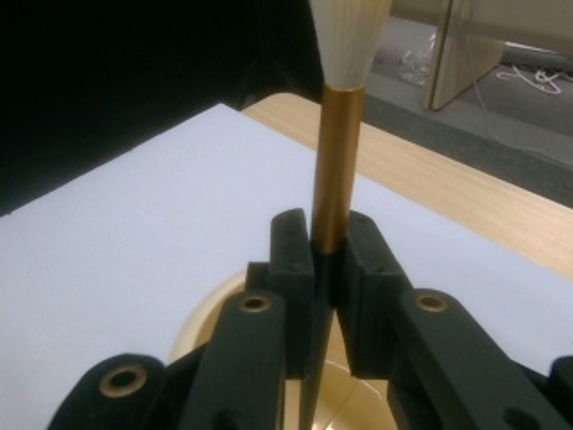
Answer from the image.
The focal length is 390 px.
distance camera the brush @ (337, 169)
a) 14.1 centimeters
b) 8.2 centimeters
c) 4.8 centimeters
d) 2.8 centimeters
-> b
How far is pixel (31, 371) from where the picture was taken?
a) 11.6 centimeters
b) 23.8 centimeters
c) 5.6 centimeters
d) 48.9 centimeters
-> b
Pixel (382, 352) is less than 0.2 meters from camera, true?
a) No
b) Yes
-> b
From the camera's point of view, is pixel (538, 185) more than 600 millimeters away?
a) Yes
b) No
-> a
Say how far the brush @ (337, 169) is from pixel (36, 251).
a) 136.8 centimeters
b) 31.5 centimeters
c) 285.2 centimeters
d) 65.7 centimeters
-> b
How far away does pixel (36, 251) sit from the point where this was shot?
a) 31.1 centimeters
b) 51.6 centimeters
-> a
